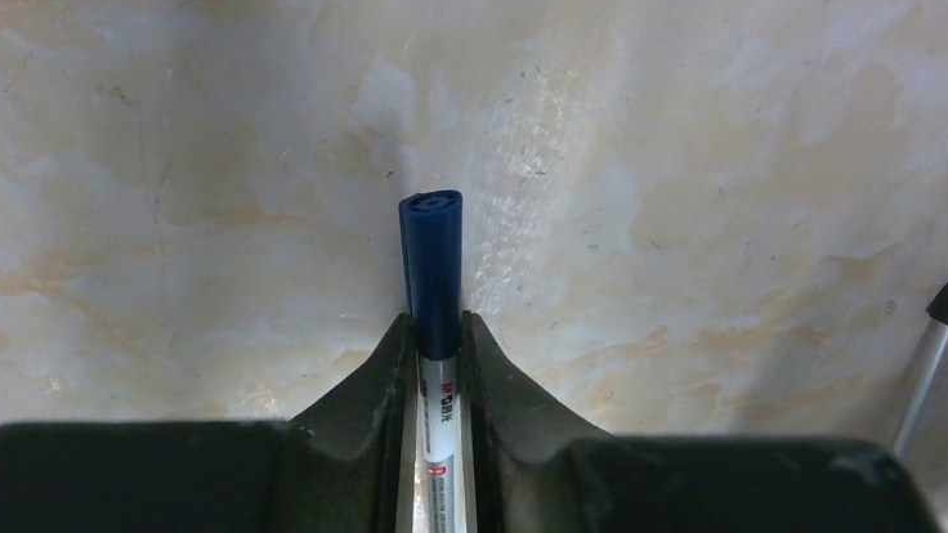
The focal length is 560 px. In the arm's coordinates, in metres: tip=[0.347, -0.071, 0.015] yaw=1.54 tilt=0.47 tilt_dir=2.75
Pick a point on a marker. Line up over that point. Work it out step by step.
Marker: at (432, 209)
Spot straight below the gripper: (436, 318)
Gap right in the image: about -0.006 m
Gap up in the image: about 0.043 m
Image right, in the arm's axes = (cos(yaw), sin(yaw)) = (cos(1.54), sin(1.54)) = (0.031, 1.000)
Image up, in the arm's axes = (-sin(yaw), cos(yaw)) = (-1.000, 0.031)
Move = gap right * image right + gap up * image up = -0.006 * (0.031, 1.000) + 0.043 * (-1.000, 0.031) = (-0.043, -0.005) m
New position = tip + move = (0.347, -0.071) + (-0.043, -0.005) = (0.304, -0.076) m
Length of the move = sqrt((-0.043)^2 + (-0.005)^2) = 0.043 m
Lined up to begin with (within 0.02 m)? 0.043 >= 0.02, so no
